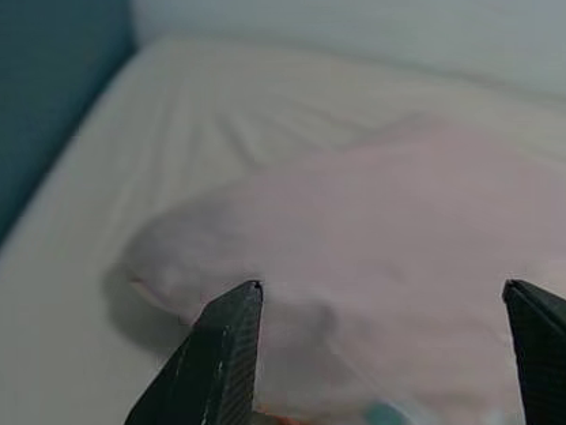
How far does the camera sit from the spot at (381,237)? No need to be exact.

About 372 mm from the camera.

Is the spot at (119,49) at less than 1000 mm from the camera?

Yep.

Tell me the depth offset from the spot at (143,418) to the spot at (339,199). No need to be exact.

Looks like 342 mm.

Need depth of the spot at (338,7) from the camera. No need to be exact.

872 mm, roughly.

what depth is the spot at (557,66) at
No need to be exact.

Its depth is about 872 mm.

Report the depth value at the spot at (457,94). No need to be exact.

That's 863 mm.

